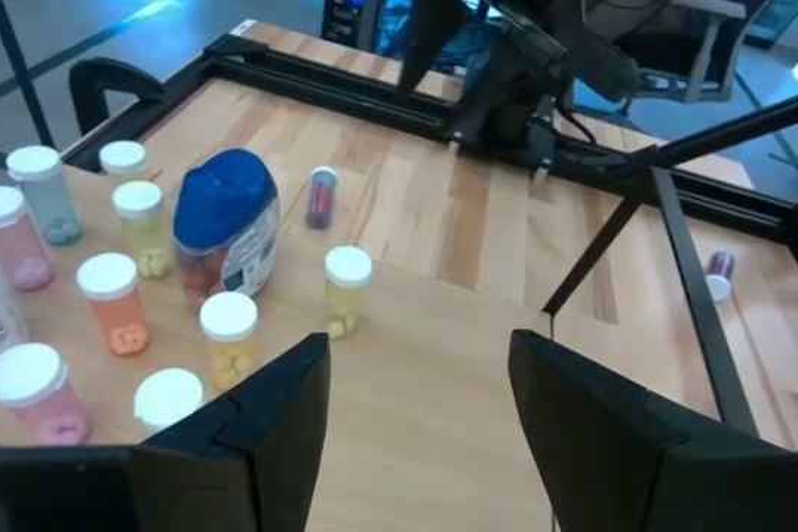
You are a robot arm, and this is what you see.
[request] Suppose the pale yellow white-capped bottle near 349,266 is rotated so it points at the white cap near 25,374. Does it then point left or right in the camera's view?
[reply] left
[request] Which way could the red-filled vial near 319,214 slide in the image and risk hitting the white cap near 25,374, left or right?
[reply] left
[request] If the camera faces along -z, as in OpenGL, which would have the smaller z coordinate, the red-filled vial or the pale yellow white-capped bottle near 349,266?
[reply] the red-filled vial
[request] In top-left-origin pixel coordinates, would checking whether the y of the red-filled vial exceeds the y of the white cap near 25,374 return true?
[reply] no
